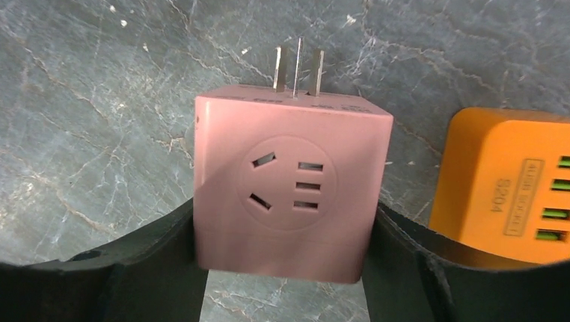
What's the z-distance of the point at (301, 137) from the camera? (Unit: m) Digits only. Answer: 0.094
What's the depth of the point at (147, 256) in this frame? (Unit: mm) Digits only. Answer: 74
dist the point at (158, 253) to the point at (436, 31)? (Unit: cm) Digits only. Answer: 13.8
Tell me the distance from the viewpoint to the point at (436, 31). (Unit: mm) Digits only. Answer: 139
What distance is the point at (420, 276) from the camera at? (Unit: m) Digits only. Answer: 0.068
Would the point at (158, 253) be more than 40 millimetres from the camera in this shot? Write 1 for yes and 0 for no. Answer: 1
